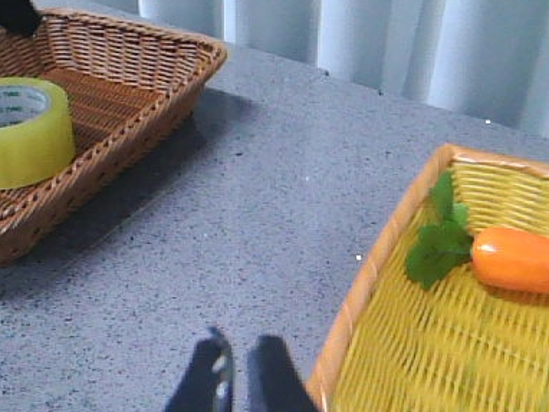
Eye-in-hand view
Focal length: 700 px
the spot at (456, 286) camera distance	0.492 m
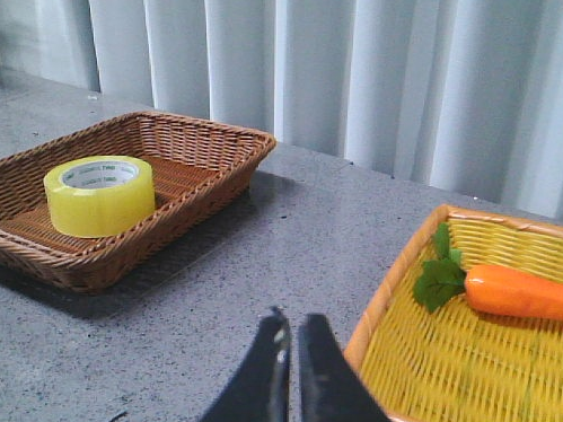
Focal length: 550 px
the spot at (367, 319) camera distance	0.382 m
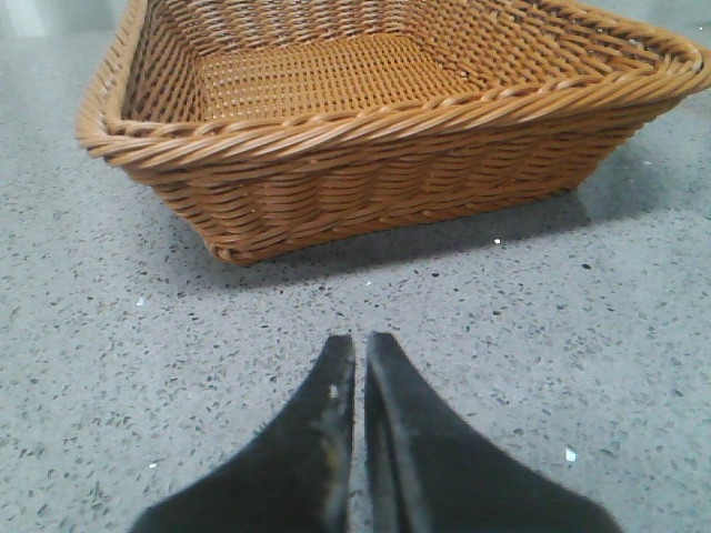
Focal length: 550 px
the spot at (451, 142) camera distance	0.190 m
